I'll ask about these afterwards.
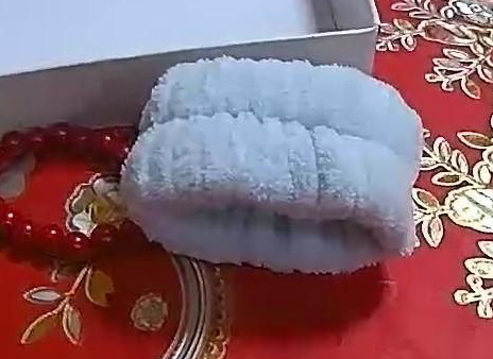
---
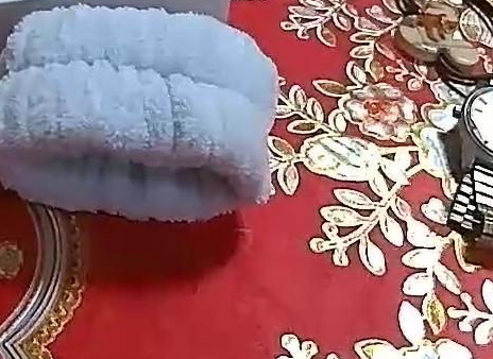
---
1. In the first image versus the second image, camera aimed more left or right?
left
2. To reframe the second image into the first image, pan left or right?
left
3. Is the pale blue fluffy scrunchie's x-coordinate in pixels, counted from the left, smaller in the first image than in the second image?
no
